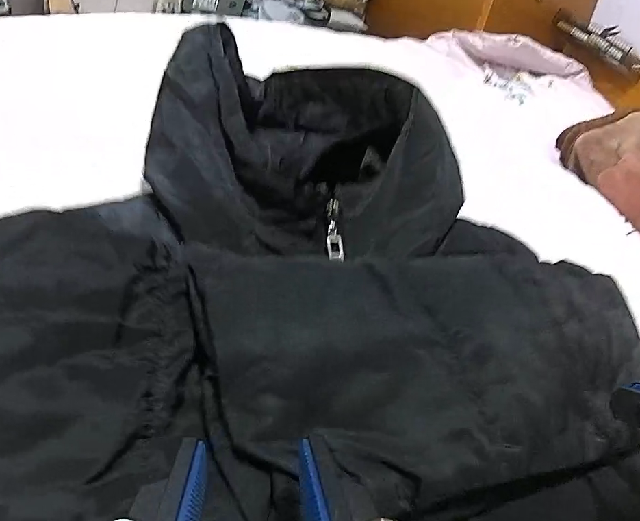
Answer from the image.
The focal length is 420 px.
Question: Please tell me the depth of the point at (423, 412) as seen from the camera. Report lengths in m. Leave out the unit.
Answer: 0.158

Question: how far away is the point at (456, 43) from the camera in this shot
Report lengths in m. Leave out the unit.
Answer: 1.192

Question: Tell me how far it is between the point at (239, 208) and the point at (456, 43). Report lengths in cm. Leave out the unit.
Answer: 126.5

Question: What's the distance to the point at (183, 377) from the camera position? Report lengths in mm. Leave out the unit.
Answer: 153

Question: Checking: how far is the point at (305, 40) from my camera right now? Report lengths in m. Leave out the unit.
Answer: 0.878

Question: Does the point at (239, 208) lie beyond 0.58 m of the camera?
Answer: No

